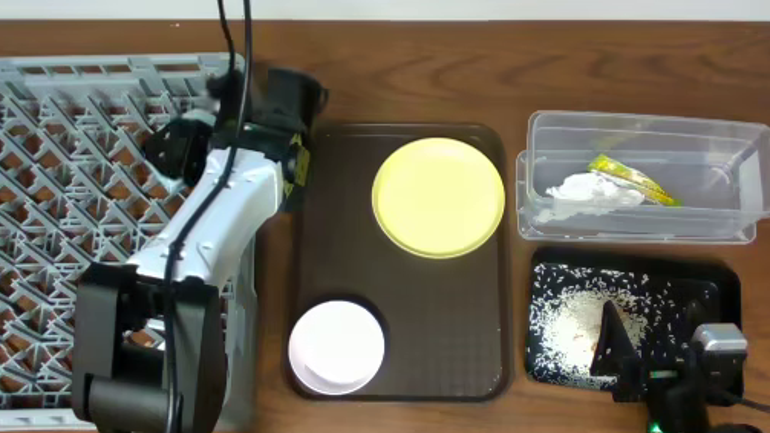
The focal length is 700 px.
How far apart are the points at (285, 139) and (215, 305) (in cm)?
21.0
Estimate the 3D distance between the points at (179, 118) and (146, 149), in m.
0.069
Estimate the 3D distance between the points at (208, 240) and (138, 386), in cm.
11.7
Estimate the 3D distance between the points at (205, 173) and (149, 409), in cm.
20.7
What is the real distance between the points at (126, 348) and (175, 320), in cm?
7.6
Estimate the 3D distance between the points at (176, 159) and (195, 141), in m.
0.028
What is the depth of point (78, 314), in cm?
47.7
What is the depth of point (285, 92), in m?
0.697
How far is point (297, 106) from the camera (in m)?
0.711
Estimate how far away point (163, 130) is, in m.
0.776
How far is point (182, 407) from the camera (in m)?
0.484
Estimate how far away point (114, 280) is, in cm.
48.0
